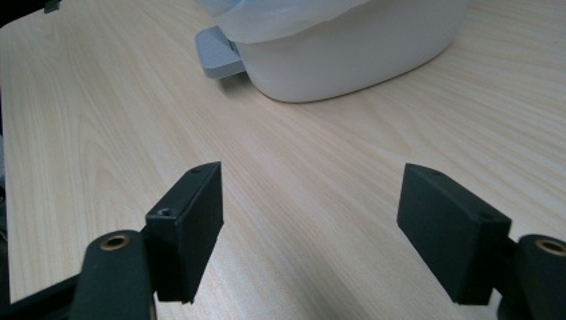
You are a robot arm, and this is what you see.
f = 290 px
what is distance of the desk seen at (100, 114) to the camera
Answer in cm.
26.1

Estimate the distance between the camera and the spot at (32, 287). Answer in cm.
16.9

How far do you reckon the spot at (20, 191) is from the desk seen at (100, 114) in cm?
8.6

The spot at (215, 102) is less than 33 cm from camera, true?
yes

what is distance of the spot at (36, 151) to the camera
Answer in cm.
24.6

